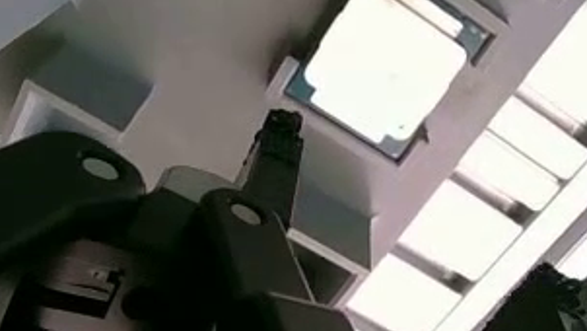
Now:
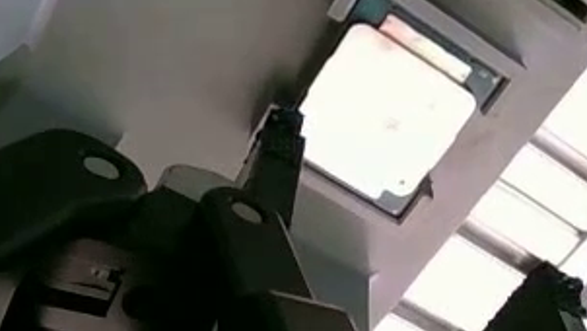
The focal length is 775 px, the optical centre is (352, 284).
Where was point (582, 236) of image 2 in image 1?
[561, 184]
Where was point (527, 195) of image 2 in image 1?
[512, 145]
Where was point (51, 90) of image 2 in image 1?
[91, 44]
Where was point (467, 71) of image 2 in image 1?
[459, 27]
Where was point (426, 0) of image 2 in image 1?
out of view
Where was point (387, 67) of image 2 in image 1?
[389, 22]
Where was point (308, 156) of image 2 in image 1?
[318, 103]
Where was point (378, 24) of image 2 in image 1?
out of view
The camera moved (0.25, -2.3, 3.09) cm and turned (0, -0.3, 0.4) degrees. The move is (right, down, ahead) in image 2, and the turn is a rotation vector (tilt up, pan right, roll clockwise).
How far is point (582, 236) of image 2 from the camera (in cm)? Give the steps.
Same point in image 1: (561, 184)
Lens distortion: small
With the camera's turn undone = (561, 184) rotated by (0, 0.3, -0.4) degrees = (565, 182)
Shift in y = 182 - 236 = -54 px
Pixels from centre = 182 - 284 = -102 px
Depth = (focal length * move down - pixels from centre * move ahead) / shift = (775 * (-2.3) - (-102) * 3.09) / (-54) = (-1782.5 - (-315.18)) / (-54) = -1467.32 / (-54) = 27.2 cm
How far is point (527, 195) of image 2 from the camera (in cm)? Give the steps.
Same point in image 1: (512, 145)
Lens distortion: small
With the camera's turn undone = (512, 145) rotated by (0, 0.3, -0.4) degrees = (515, 144)
Shift in y = 144 - 195 = -51 px
Pixels from centre = 144 - 284 = -140 px
Depth = (focal length * move down - pixels from centre * move ahead) / shift = (775 * (-2.3) - (-140) * 3.09) / (-51) = (-1782.5 - (-432.6)) / (-51) = -1349.9 / (-51) = 26.5 cm
